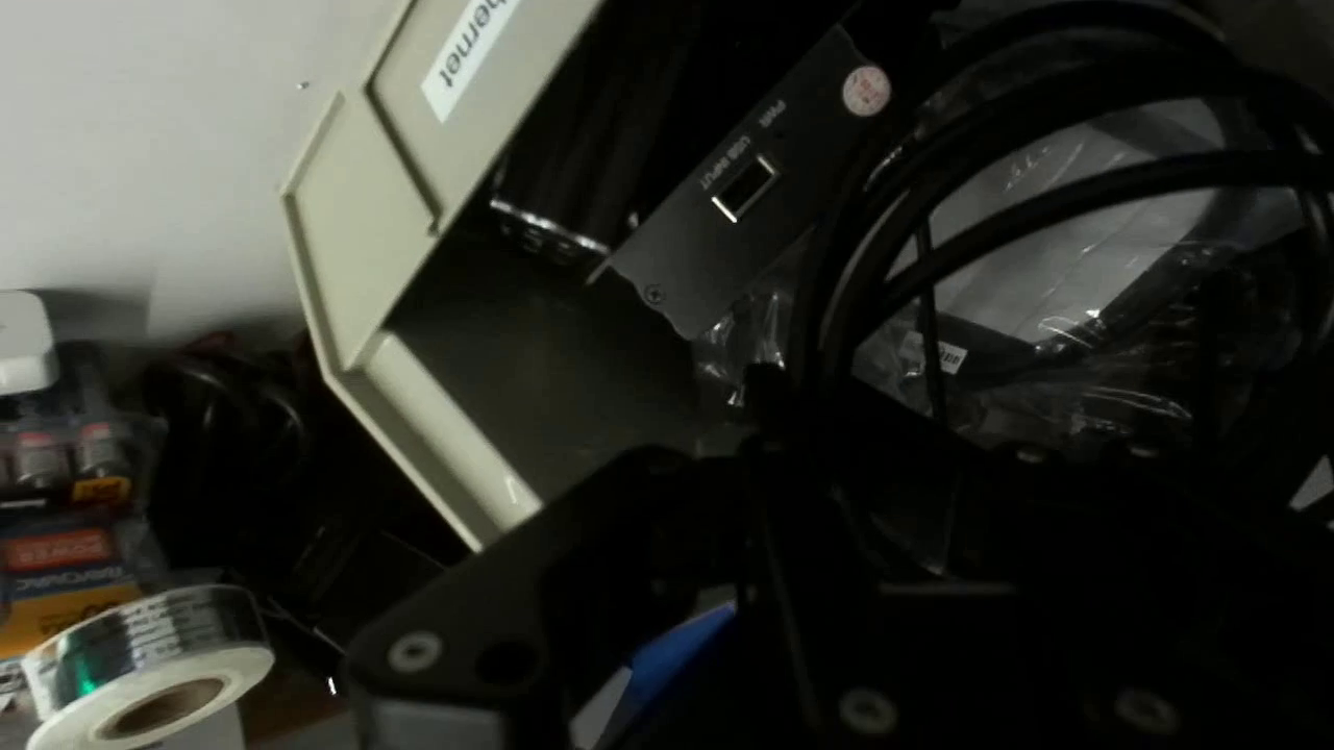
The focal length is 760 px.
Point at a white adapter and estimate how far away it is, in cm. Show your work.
Location: (29, 368)
Edges: (29, 293), (29, 391)
Apparent size = 391 − 293 = 98 px
Real size ≈ 2.9 cm
Distance = focal length × real size ÷ apparent size = 760 × 2.9 ÷ 98 = 22.5 cm
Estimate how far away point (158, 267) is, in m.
0.250
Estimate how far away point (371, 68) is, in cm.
18.3
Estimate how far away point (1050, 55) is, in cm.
18.4
